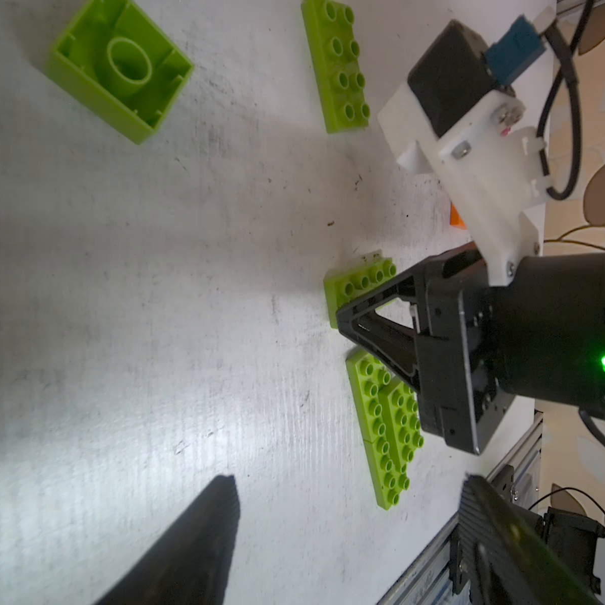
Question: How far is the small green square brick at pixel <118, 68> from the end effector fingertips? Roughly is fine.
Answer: 0.15 m

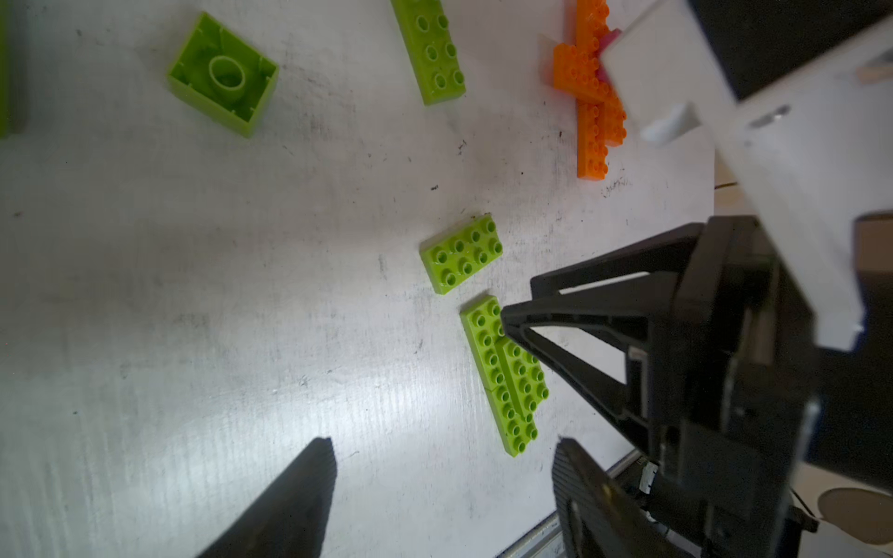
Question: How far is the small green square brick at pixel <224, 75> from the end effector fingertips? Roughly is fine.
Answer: 0.17 m

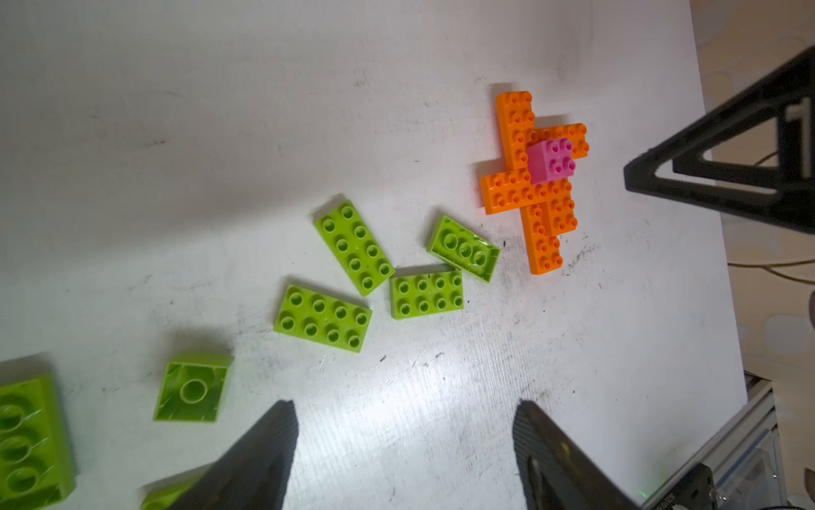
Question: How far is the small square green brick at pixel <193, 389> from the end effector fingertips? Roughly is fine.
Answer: 0.15 m

